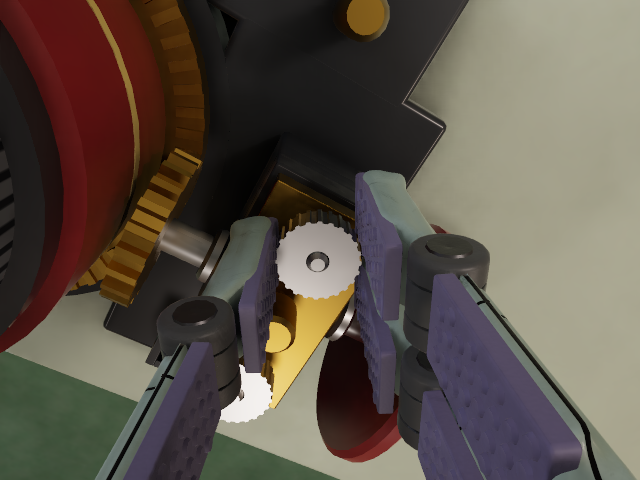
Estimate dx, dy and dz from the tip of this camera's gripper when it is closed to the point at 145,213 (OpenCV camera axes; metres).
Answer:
(-0.050, -0.016, 0.010)

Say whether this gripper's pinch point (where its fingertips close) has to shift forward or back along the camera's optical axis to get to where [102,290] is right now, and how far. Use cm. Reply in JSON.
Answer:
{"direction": "forward", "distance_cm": 2.1}

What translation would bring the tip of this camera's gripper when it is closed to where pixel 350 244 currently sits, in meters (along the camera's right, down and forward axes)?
(0.009, -0.007, 0.006)

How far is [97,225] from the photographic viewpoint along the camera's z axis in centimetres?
13.0

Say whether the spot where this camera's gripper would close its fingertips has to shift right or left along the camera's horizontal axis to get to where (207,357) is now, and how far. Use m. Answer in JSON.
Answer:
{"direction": "left", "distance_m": 0.019}

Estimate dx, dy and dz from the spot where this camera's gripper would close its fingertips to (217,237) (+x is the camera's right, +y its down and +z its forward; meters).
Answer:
(-0.034, -0.009, 0.032)

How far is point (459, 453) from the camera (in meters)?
0.081

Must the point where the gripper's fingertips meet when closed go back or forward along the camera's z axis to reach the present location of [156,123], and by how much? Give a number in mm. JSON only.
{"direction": "forward", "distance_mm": 36}

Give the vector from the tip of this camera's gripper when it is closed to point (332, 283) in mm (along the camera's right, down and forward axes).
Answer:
(4, 4, 11)

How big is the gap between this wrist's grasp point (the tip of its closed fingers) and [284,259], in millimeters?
13

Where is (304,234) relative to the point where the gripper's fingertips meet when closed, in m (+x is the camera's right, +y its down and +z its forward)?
(-0.004, -0.010, 0.004)

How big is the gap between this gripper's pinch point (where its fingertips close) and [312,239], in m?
0.010

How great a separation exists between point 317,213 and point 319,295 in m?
0.024

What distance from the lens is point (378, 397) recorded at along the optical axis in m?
0.111

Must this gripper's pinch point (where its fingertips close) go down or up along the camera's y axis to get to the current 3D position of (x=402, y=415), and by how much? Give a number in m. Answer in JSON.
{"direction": "down", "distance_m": 0.029}

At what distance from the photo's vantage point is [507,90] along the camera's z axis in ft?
0.671

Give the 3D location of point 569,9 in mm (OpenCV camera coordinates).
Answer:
(99, -91, 192)

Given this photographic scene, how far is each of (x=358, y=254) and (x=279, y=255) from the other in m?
0.022

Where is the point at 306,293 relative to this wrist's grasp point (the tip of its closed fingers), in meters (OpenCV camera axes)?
(-0.003, 0.007, 0.012)
